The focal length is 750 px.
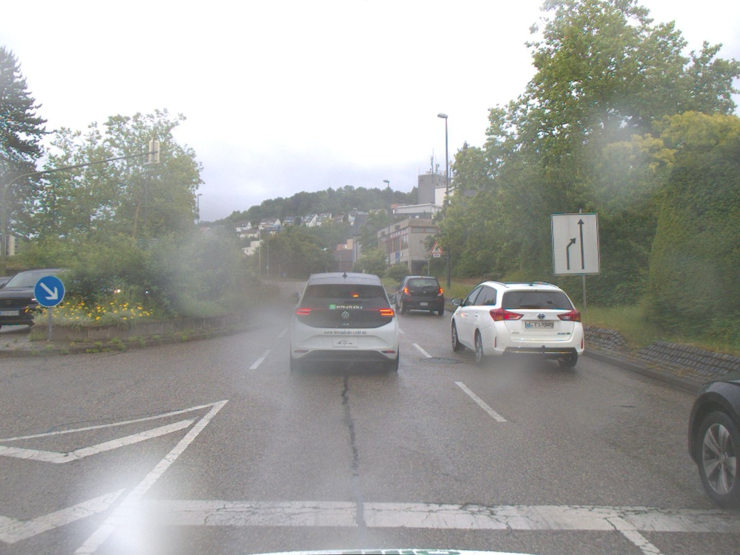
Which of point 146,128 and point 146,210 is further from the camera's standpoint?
point 146,210

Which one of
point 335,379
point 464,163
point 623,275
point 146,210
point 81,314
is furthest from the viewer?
point 146,210

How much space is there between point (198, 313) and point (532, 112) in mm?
25494

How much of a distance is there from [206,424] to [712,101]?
35102 mm

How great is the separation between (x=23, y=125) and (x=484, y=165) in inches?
1616

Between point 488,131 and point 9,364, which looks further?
point 488,131

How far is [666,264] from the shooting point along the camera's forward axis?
15.3 metres

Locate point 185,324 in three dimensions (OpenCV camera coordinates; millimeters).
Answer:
(-4269, 1038, 17199)

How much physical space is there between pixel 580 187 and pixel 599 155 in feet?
3.61

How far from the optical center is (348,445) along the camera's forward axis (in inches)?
435

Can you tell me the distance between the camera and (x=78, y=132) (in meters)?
73.2

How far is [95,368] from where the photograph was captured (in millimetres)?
11954

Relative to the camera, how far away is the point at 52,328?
47.9 feet

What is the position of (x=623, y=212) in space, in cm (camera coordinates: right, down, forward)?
(736, -181, 2175)

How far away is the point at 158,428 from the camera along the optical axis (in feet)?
24.1

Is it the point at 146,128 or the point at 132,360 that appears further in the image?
the point at 146,128

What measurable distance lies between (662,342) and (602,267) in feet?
22.7

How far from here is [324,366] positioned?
11.2 metres

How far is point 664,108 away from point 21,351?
28.1 meters

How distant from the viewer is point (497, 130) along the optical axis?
37.1 metres

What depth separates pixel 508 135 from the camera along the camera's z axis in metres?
38.5

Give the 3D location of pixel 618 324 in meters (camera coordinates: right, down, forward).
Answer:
(5.50, 0.99, 16.63)

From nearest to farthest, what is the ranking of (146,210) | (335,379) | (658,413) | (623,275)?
(658,413), (335,379), (623,275), (146,210)
